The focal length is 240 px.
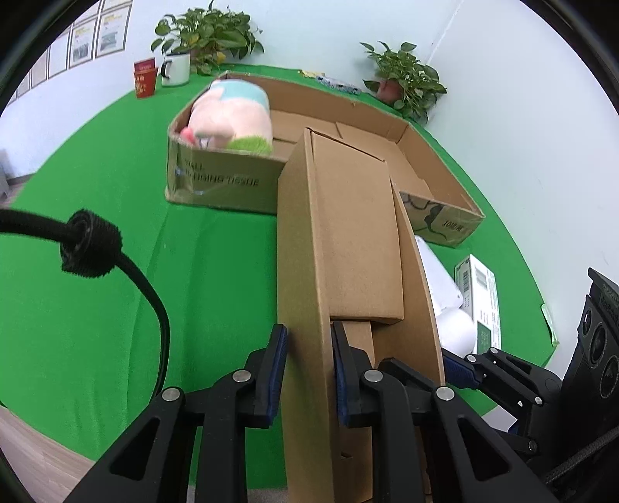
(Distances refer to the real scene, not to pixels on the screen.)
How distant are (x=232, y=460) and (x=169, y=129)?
24.3 centimetres

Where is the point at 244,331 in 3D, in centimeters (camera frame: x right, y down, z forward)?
(-5.0, 4.9, 17.5)

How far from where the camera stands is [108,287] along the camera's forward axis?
0.149 metres

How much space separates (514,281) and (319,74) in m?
1.079

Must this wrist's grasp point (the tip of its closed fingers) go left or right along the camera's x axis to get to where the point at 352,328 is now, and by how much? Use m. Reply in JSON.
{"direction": "right", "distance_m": 0.027}

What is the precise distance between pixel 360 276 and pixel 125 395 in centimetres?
18.8

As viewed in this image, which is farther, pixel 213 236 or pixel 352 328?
pixel 213 236

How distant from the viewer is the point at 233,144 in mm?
190

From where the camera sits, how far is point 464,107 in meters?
0.623

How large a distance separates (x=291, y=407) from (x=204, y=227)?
179 millimetres

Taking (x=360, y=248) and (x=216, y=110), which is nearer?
(x=360, y=248)

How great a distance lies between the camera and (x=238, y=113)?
0.603ft

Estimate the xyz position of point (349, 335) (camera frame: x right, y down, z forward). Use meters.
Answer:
(0.025, 0.043, 0.144)

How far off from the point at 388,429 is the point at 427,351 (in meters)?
0.093

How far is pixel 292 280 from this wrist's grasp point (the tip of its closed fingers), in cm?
3.0

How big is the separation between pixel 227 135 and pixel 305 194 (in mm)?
114

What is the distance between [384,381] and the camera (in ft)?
0.244

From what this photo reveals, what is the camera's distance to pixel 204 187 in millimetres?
206

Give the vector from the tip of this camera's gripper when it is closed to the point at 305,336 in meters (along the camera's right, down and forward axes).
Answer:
(-0.002, -0.002, -0.019)

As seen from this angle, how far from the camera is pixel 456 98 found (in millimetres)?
649

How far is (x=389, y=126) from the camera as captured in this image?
0.446m

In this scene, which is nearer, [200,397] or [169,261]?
[200,397]

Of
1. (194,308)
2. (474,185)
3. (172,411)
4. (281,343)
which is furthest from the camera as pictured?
(474,185)

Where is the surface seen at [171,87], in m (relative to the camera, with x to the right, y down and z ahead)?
(-0.376, -0.494, 0.425)

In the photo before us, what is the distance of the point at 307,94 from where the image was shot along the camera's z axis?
15.02 inches

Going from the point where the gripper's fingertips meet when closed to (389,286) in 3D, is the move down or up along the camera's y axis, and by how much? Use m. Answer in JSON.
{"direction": "up", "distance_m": 0.022}

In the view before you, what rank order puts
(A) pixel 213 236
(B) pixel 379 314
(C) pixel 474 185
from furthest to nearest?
(C) pixel 474 185 > (A) pixel 213 236 > (B) pixel 379 314
